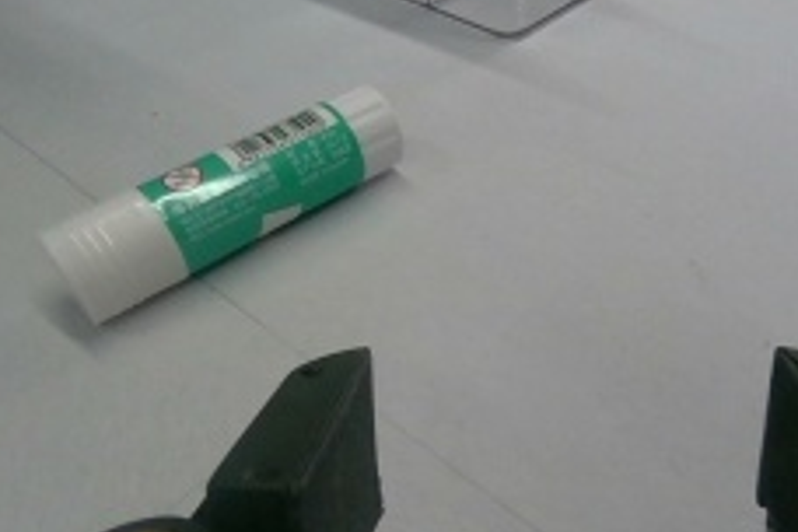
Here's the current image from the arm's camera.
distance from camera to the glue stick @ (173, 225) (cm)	18.6
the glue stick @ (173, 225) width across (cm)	2.4
